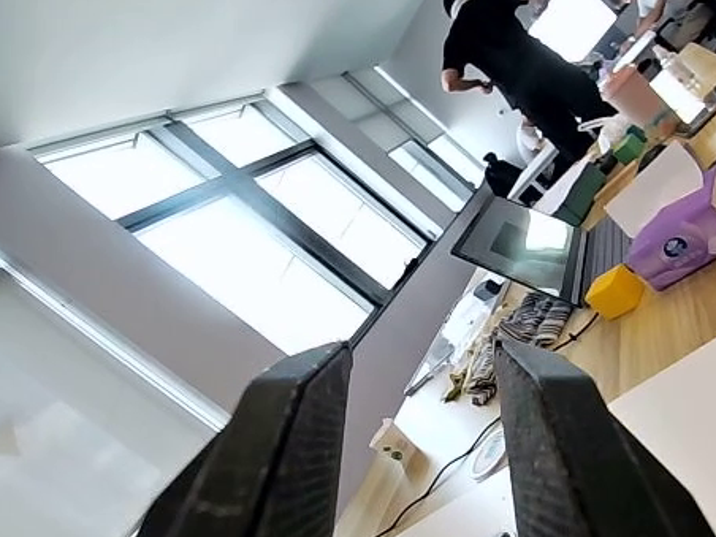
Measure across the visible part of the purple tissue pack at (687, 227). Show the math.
True size ≈ 8.0 cm
Edge pixels: (668, 205), (715, 259)
Apparent size = √((715 - 668)² + (259 - 205)²) = 72 px
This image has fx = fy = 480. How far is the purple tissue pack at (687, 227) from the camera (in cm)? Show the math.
Depth = focal length × true size / apparent size = 480 × 8.0 / 72 = 53.3 cm
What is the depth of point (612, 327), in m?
0.65
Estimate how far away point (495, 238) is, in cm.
97.9
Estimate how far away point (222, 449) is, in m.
0.06
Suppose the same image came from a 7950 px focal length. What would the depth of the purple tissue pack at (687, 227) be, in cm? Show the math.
Depth = focal length × true size / apparent size = 7950 × 8.0 / 72 = 883.3 cm
